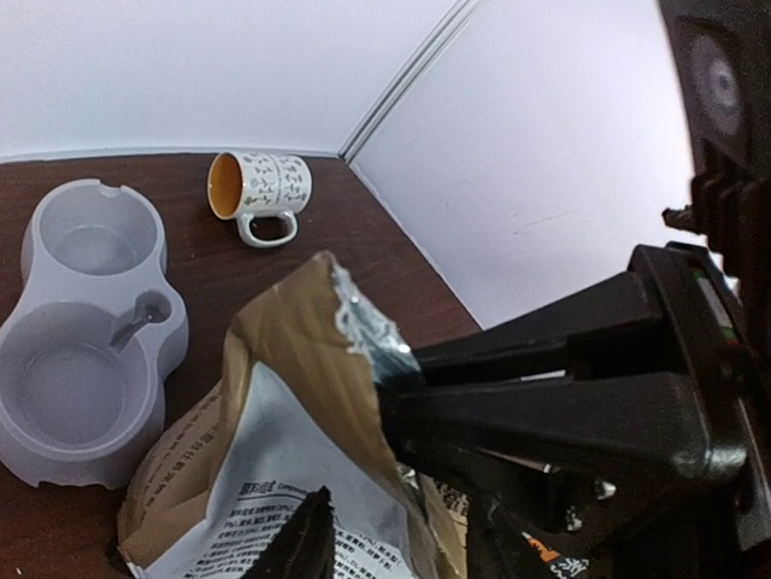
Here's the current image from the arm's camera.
From the current fingertip position, the white patterned mug is reached by moving 177 mm to the left, 26 mm up and 405 mm forward.
